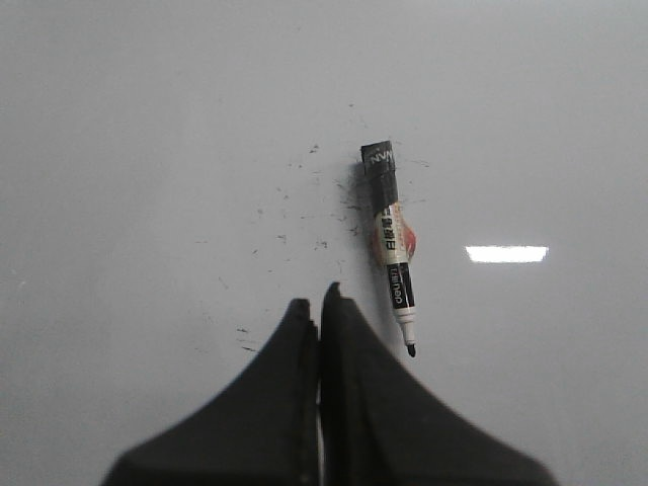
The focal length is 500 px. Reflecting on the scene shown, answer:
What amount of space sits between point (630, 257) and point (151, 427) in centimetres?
34.4

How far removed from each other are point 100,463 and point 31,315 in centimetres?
11.3

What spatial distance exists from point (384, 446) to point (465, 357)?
0.961ft

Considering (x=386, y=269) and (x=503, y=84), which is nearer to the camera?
(x=386, y=269)

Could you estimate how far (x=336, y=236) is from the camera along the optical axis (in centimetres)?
34.6

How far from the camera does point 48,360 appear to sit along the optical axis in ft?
1.15

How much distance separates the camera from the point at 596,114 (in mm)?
349

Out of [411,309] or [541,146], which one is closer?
[411,309]

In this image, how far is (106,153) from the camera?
362 mm

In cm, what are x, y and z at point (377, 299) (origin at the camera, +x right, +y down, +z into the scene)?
(3.6, 5.4, 34.3)

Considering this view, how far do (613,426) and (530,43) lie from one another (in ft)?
0.87

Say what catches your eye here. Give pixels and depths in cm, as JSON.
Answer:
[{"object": "uncapped black-and-white marker", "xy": [391, 249], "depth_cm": 31.8}, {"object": "whiteboard", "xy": [153, 120], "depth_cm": 36.2}]

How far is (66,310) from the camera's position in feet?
1.16

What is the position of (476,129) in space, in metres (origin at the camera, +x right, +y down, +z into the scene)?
(0.107, -0.065, 0.352)

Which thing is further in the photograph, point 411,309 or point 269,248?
point 269,248

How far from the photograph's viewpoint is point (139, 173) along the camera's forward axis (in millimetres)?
359

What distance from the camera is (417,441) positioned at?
0.213ft

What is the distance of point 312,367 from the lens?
105 millimetres
